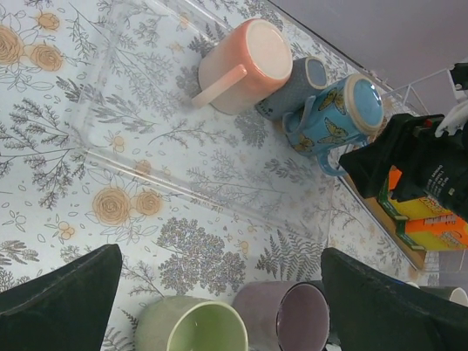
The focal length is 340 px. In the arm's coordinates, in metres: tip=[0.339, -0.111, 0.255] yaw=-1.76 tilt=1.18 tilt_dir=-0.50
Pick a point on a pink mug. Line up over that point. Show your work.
Pink mug: at (243, 65)
Where the gripper would land: (81, 267)
Offset right in the image ~ 0.126 m
Offset up in the image ~ 0.219 m
Image right, in the arm's axes = (cos(yaw), sin(yaw)) = (cos(-1.76), sin(-1.76)) = (-0.188, -0.982)
Image up, in the arm's axes = (-sin(yaw), cos(yaw)) = (0.982, -0.188)
Move = offset right * image right + offset up * image up = 0.126 * (-0.188, -0.982) + 0.219 * (0.982, -0.188) = (0.191, -0.165) m
Goal = tip + move = (0.339, -0.111) + (0.191, -0.165) = (0.530, -0.276) m
Length of the move = sqrt(0.191**2 + (-0.165)**2) = 0.252 m
Lined up already (within 0.02 m)? 0.252 >= 0.02, so no
